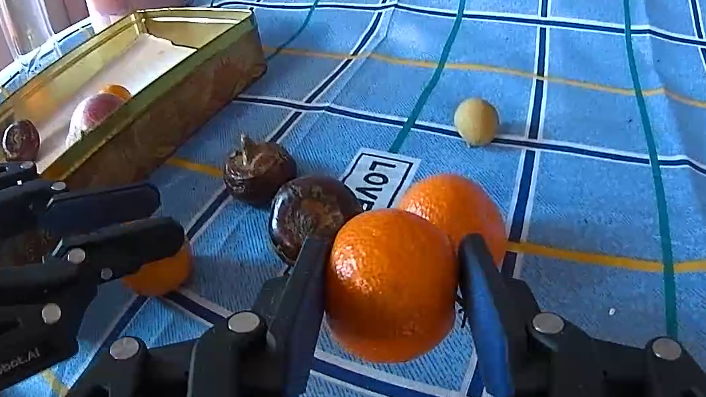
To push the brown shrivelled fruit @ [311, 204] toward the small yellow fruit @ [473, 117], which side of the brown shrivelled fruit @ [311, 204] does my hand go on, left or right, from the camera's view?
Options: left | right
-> left
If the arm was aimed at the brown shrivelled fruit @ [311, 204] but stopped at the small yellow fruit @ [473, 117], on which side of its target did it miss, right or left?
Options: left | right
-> right
